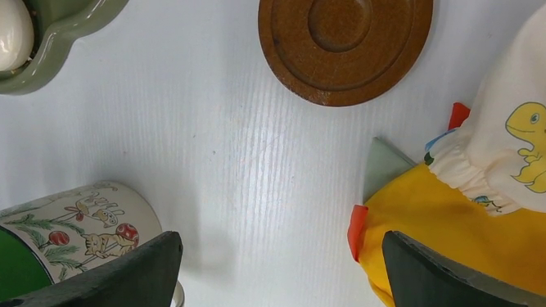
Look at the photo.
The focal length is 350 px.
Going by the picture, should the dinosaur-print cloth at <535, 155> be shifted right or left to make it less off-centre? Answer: left
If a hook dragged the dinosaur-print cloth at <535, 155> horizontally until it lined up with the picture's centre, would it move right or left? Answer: left
